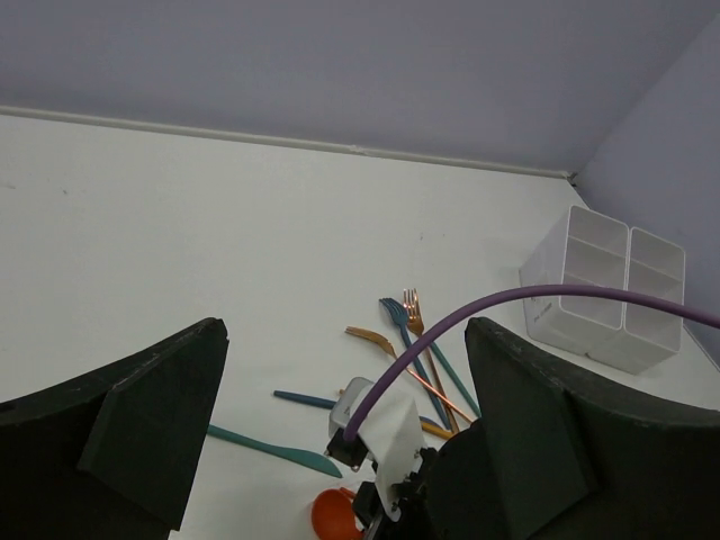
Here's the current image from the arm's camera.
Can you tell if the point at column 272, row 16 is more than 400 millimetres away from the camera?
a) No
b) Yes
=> b) Yes
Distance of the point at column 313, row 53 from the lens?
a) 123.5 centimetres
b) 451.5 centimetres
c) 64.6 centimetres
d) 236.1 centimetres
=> c) 64.6 centimetres
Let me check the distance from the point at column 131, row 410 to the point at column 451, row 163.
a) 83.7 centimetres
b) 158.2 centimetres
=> a) 83.7 centimetres
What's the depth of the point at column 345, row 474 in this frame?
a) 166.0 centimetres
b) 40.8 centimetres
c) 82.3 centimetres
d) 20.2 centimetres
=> b) 40.8 centimetres
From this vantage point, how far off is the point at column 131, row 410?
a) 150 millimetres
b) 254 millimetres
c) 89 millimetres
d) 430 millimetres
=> c) 89 millimetres
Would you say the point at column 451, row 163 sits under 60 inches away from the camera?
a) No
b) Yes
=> b) Yes
